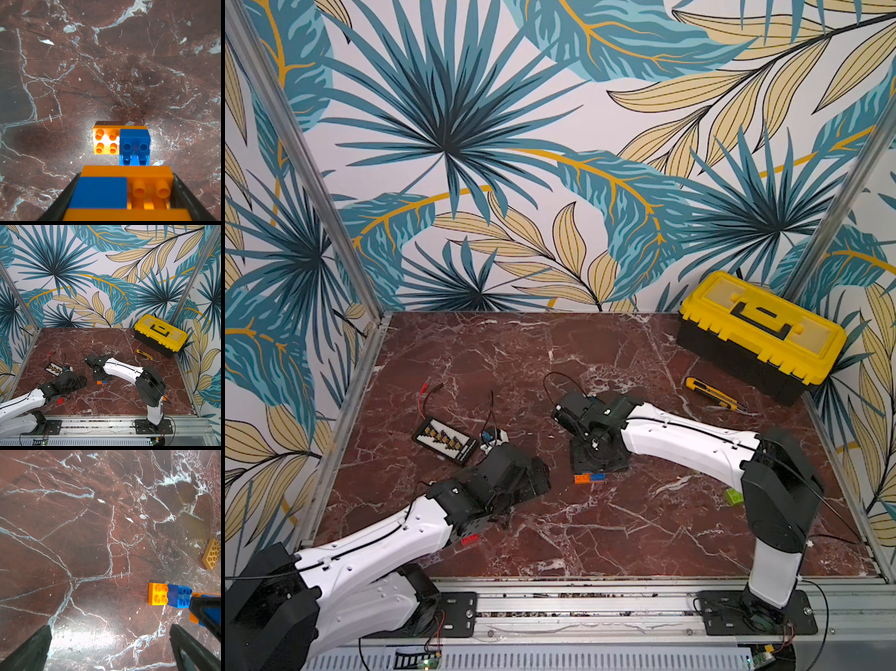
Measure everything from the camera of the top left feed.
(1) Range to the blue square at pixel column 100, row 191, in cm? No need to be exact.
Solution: 8
